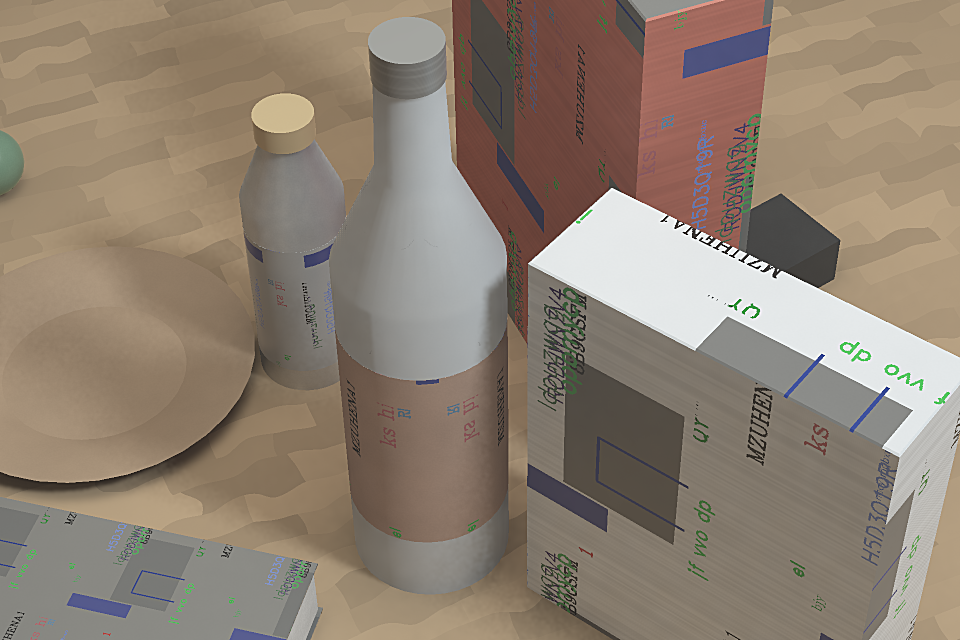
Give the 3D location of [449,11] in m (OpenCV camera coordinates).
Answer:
(-0.020, -0.200, 1.275)

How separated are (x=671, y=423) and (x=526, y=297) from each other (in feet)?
0.830

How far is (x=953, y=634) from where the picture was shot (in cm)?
92.4

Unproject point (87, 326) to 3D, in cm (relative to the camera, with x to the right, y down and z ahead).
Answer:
(-21.3, 0.4, 107.1)

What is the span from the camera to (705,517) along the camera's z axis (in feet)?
2.686

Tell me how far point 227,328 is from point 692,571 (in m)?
0.325

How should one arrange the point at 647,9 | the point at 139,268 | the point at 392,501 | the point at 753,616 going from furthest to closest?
the point at 139,268
the point at 392,501
the point at 753,616
the point at 647,9

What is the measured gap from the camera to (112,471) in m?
0.984

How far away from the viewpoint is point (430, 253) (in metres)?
0.803

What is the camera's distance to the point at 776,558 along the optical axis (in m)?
0.804

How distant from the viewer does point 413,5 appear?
128.1 centimetres

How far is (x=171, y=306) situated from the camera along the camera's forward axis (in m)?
1.075

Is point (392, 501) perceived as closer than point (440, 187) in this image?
No

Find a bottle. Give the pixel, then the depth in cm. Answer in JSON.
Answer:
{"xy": [421, 337], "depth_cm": 82.0}

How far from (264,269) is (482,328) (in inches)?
7.42

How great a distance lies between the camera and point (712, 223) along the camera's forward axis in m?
0.879

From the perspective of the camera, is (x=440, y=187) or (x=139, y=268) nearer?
(x=440, y=187)

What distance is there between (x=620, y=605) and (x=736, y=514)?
0.386 feet
